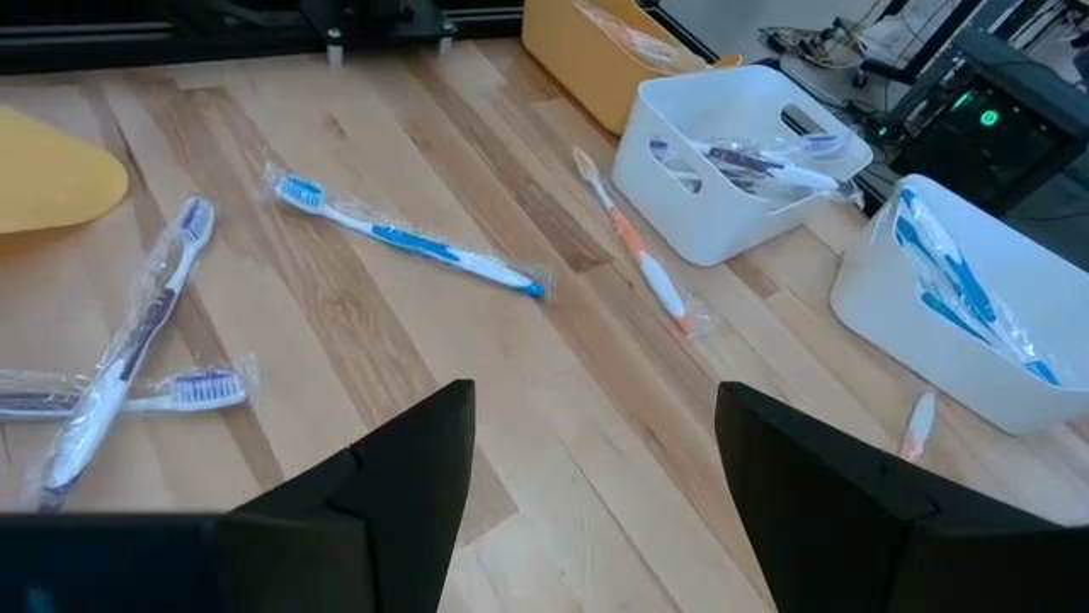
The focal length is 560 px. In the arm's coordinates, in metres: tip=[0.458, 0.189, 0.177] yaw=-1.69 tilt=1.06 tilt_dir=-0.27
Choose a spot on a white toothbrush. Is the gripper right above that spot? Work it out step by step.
White toothbrush: pixel (96, 409)
Spot straight below the gripper: (462, 602)
Error right in the image ≈ -0.169 m
Error up in the image ≈ 0.061 m
Image right, in the arm's axes = (cos(yaw), sin(yaw)) = (cos(-1.69), sin(-1.69)) = (-0.119, -0.993)
Image up, in the arm's axes = (-sin(yaw), cos(yaw)) = (0.993, -0.119)
Move = error right * image right + error up * image up = -0.169 * (-0.119, -0.993) + 0.061 * (0.993, -0.119) = (0.081, 0.161) m
New position = tip + move = (0.458, 0.189) + (0.081, 0.161) = (0.539, 0.350) m
Distance to move = sqrt(0.081^2 + 0.161^2) = 0.180 m
Lined up (within 0.02 m)? 0.180 >= 0.02, so no
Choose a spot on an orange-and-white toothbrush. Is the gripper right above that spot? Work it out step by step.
Orange-and-white toothbrush: pixel (655, 274)
Spot straight below the gripper: (462, 602)
Error right in the image ≈ 0.121 m
Error up in the image ≈ 0.223 m
Image right, in the arm's axes = (cos(yaw), sin(yaw)) = (cos(-1.69), sin(-1.69)) = (-0.119, -0.993)
Image up, in the arm's axes = (-sin(yaw), cos(yaw)) = (0.993, -0.119)
Move = error right * image right + error up * image up = 0.121 * (-0.119, -0.993) + 0.223 * (0.993, -0.119) = (0.207, -0.147) m
New position = tip + move = (0.458, 0.189) + (0.207, -0.147) = (0.665, 0.042) m
Distance to move = sqrt(0.207^2 + (-0.147)^2) = 0.254 m
Lined up (within 0.02 m)? 0.254 >= 0.02, so no
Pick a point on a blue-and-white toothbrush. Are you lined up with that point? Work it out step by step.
Blue-and-white toothbrush: pixel (300, 193)
Spot straight below the gripper: (462, 602)
Error right in the image ≈ -0.127 m
Error up in the image ≈ 0.220 m
Image right, in the arm's axes = (cos(yaw), sin(yaw)) = (cos(-1.69), sin(-1.69)) = (-0.119, -0.993)
Image up, in the arm's axes = (-sin(yaw), cos(yaw)) = (0.993, -0.119)
Move = error right * image right + error up * image up = -0.127 * (-0.119, -0.993) + 0.220 * (0.993, -0.119) = (0.234, 0.100) m
New position = tip + move = (0.458, 0.189) + (0.234, 0.100) = (0.692, 0.289) m
Distance to move = sqrt(0.234^2 + 0.100^2) = 0.254 m
Lined up (within 0.02 m)? 0.254 >= 0.02, so no
